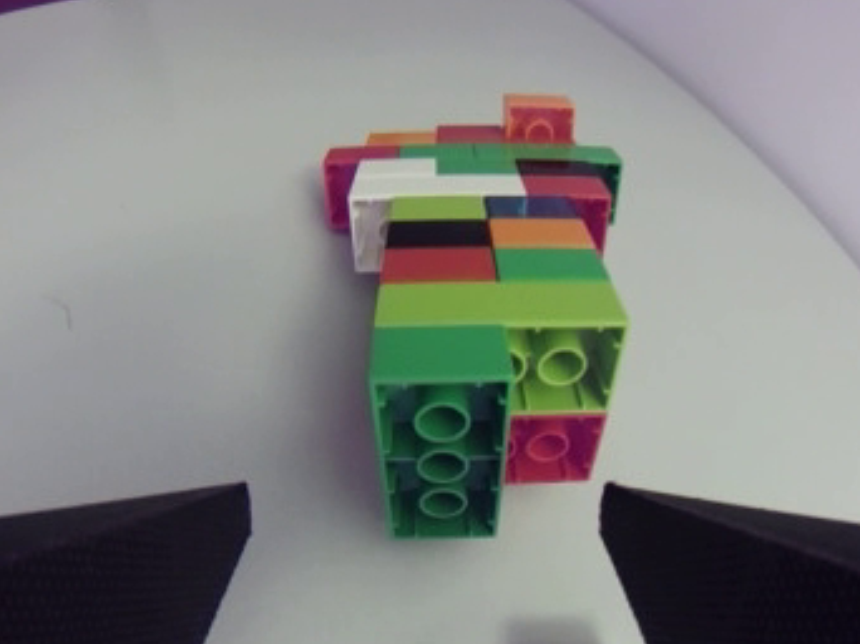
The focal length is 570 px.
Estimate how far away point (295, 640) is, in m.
0.15
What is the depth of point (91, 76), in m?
0.29
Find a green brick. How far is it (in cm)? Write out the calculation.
Location: (551, 265)
Edges: (496, 265), (602, 265)
Span in the image = 602 − 496 = 106 px
Actual span ≈ 3.0 cm
Distance from the camera = focal length × actual span / span in the image = 570 × 3.0 / 106 = 16.1 cm
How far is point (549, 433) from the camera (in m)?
0.16
